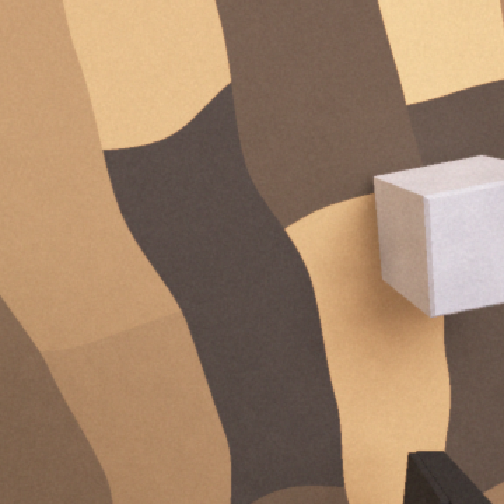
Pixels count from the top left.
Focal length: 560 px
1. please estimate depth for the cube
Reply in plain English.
Around 11.4 centimeters.
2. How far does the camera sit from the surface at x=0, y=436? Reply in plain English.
15.2 centimeters or so.
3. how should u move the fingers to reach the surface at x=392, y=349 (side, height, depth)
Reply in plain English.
5.6 centimeters to the right, 2.5 centimeters up and 2.5 centimeters forward from the fingertips.
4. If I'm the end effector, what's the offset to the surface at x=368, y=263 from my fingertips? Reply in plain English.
Move the gripper 4.7 centimeters to the right, 4.9 centimeters up and 2.3 centimeters forward.
